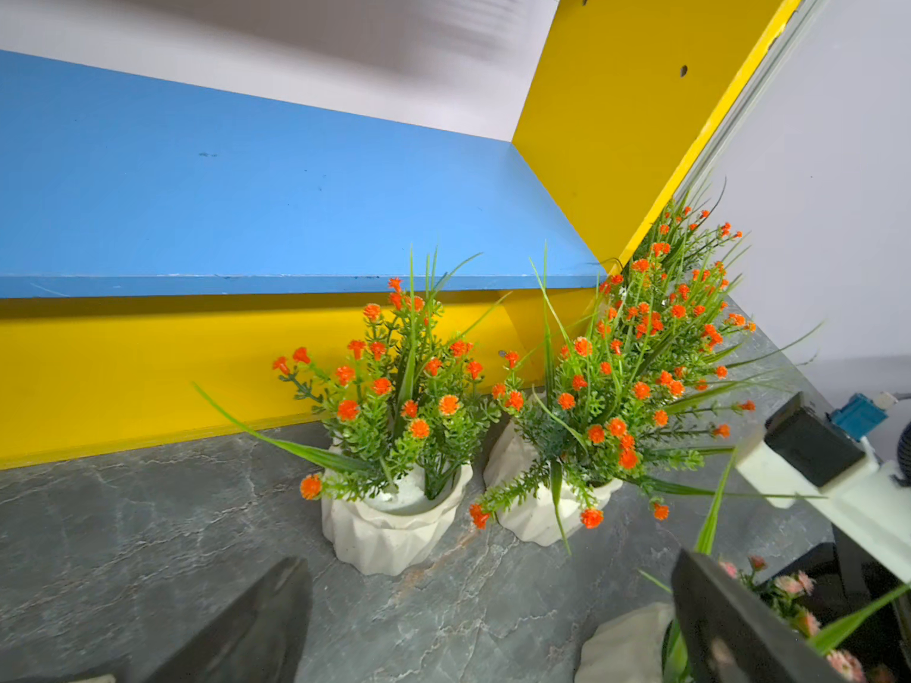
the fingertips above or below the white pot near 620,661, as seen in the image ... above
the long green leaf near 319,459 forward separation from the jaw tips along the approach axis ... 0.08 m
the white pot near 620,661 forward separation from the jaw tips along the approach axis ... 0.08 m
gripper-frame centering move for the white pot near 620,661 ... right: 0.08 m; down: 0.18 m
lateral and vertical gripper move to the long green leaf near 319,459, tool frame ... left: 0.07 m; down: 0.04 m
